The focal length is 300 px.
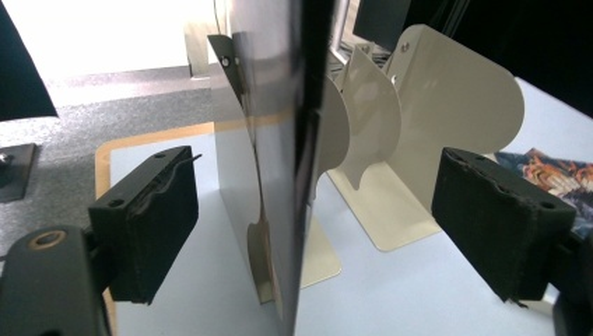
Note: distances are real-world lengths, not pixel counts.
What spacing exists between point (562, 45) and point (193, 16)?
2233 mm

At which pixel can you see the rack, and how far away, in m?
(449, 118), 0.297 m

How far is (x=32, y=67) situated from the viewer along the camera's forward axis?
3.202ft

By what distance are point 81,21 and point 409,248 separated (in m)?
1.646

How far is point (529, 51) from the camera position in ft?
4.271

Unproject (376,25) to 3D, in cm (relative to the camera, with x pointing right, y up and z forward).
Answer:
(52.1, 91.3, 194.3)

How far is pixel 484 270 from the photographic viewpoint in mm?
82

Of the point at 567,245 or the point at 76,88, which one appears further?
the point at 76,88

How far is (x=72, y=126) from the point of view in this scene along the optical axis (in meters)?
1.340

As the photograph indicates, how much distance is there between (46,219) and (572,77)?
1.990m

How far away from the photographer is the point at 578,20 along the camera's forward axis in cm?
112.0

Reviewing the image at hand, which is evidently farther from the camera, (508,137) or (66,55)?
(66,55)

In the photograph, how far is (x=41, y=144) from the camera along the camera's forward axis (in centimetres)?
124.1

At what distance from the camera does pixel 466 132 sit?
0.284 metres

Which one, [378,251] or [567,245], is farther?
[378,251]

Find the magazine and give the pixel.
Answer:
(280, 160)

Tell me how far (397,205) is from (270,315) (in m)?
0.190

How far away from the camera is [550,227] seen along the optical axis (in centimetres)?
6.6

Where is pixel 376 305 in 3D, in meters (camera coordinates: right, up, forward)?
(0.072, -0.123, 0.269)
